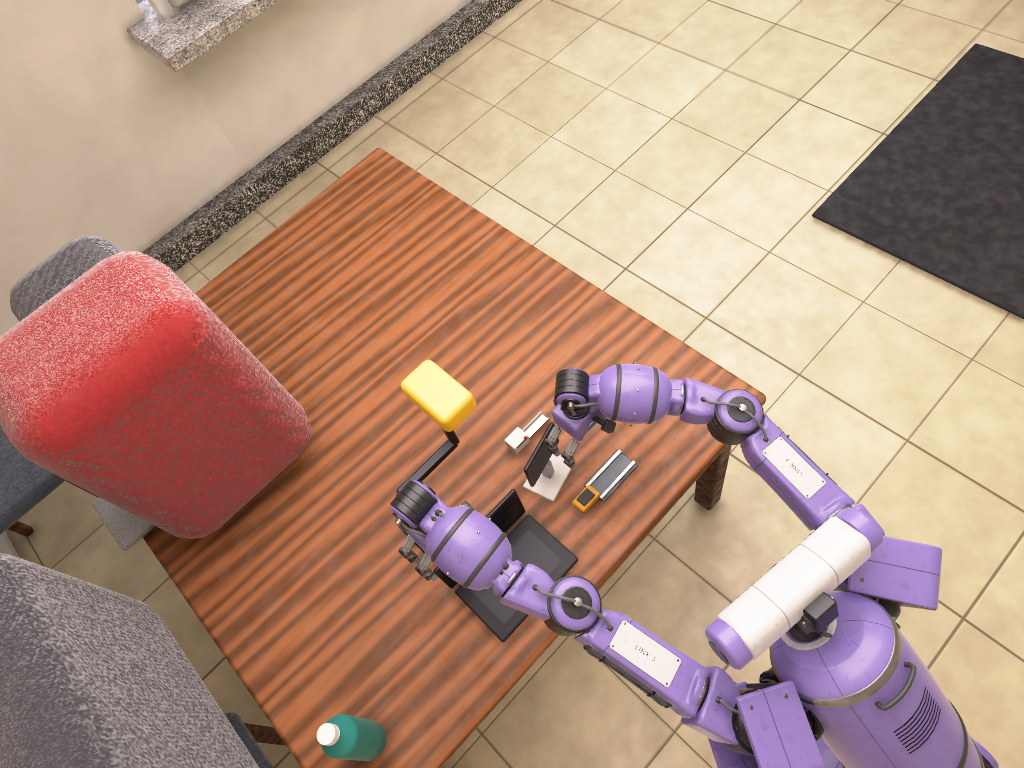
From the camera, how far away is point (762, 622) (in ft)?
3.589

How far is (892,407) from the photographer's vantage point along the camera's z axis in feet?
8.078

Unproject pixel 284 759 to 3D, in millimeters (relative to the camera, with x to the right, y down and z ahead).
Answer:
(-738, 1218, 2248)

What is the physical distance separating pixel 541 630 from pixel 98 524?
214.3 cm

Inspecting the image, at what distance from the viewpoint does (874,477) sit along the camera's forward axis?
2353mm

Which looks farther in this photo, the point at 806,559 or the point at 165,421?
the point at 165,421

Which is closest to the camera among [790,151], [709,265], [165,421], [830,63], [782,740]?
[782,740]

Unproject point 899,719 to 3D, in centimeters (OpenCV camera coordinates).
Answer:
(62.9, 54.4, 112.4)

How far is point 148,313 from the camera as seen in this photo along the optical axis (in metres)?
1.364

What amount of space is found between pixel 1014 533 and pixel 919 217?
4.284ft

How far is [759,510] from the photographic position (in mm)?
2368

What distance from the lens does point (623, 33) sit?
377.1cm

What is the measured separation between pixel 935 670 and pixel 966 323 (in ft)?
4.163

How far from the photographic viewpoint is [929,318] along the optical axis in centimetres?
260.7

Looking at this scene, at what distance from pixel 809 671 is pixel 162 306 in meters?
1.364

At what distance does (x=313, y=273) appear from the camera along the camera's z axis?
2.275 m

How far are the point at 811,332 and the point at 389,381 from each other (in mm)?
1657

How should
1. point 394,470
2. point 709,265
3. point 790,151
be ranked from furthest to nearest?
point 790,151 > point 709,265 > point 394,470

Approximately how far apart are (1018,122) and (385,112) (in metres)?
3.002

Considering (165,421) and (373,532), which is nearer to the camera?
(165,421)

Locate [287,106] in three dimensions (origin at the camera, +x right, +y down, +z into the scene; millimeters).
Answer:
(-1140, -1409, 3519)

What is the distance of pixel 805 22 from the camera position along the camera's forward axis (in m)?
3.549

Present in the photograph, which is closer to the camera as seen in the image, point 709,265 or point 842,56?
point 709,265
